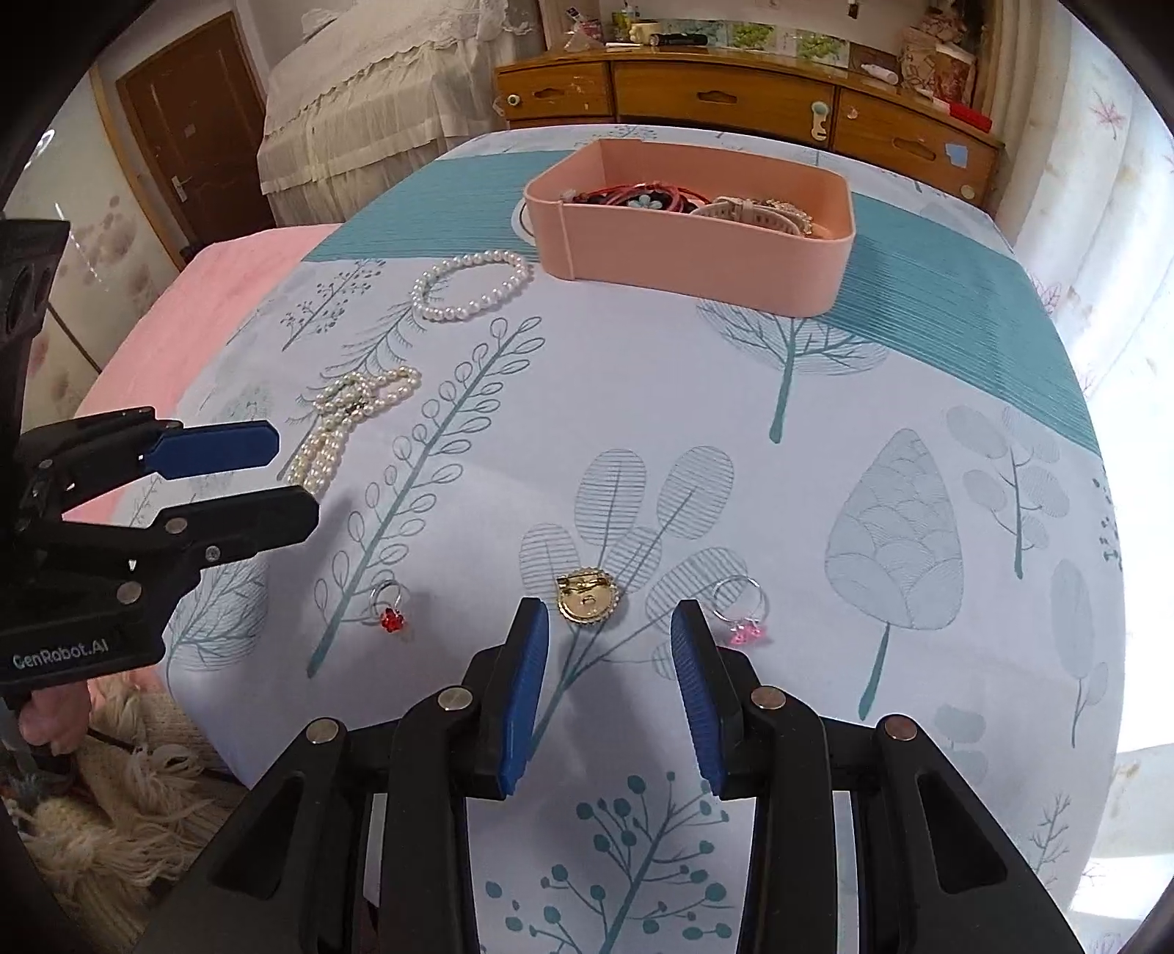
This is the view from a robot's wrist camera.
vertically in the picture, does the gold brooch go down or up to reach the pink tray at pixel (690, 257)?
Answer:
up
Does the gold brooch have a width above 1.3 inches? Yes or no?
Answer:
no
